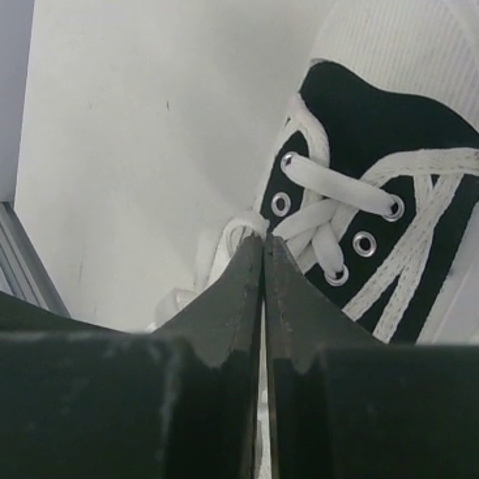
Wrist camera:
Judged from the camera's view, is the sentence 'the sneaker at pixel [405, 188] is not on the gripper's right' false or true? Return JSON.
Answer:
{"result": "false"}
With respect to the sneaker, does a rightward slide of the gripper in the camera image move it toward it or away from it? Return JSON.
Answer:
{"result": "toward it"}
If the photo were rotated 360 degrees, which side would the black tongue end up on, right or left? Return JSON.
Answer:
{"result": "right"}
